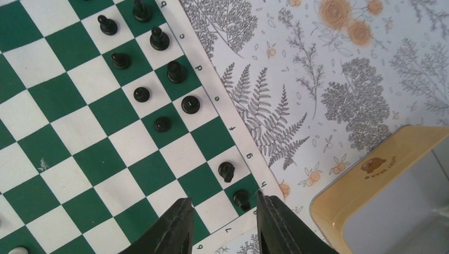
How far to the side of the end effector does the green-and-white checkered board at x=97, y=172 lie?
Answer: Left by 0.135 m.
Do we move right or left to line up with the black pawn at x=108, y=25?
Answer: Left.
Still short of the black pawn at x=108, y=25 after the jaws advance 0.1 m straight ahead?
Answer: Yes.
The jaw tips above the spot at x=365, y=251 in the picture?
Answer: Yes.
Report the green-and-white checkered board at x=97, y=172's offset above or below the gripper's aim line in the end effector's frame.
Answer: Down by 0.067 m.
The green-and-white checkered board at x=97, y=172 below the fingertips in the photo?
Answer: No.
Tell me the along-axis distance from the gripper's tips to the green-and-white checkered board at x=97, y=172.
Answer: 0.114 m.
